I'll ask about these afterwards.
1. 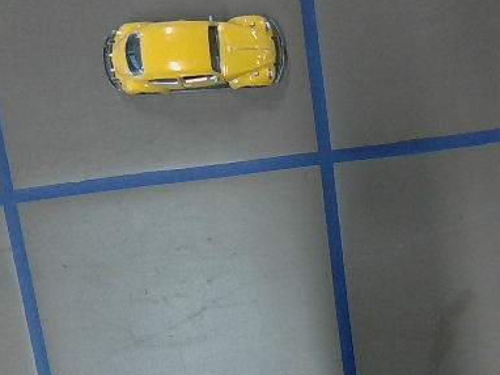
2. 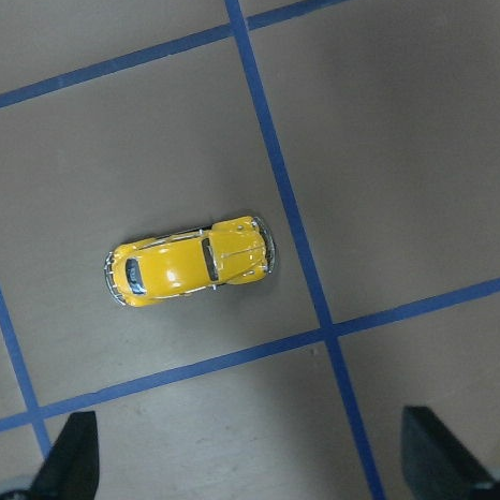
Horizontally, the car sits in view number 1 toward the left.
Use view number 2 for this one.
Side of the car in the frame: left.
